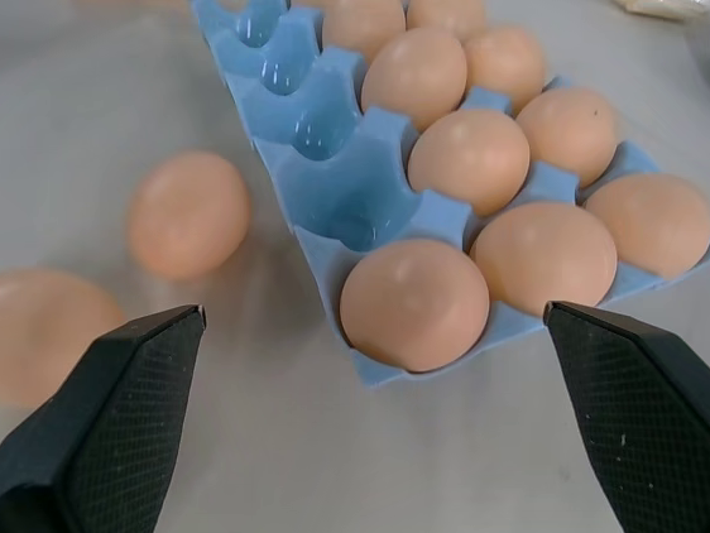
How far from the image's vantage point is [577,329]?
0.302 feet

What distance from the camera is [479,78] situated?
20.7 cm

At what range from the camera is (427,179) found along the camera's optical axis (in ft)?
0.581

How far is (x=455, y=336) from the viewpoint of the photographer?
0.136 meters

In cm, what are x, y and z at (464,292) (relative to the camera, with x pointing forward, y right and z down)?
(13.8, 3.0, 0.7)

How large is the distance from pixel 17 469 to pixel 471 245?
0.145 meters

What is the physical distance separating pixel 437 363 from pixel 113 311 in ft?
0.332

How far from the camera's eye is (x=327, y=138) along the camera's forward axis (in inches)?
8.52

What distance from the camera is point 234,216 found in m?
0.173

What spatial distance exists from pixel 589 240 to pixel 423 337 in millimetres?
64

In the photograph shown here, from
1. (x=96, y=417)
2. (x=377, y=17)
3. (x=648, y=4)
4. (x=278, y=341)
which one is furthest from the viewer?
(x=648, y=4)

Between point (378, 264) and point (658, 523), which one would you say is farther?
point (378, 264)

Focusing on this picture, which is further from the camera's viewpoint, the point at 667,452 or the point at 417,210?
the point at 417,210

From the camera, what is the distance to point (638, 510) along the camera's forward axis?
7.0 cm

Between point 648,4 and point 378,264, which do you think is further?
point 648,4

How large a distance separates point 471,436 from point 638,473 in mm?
91

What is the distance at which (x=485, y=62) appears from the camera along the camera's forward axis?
0.207 m

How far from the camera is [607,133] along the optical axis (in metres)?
0.190

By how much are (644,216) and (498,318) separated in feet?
0.225

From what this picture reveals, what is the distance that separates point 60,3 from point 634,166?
0.330 metres

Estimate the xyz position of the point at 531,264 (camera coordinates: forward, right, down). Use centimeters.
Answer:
(15.3, 5.4, -0.1)

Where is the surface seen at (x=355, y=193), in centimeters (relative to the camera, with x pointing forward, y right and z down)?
(19.3, 0.0, -2.8)

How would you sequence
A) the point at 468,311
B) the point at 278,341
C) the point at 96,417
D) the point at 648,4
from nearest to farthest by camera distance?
1. the point at 96,417
2. the point at 468,311
3. the point at 278,341
4. the point at 648,4
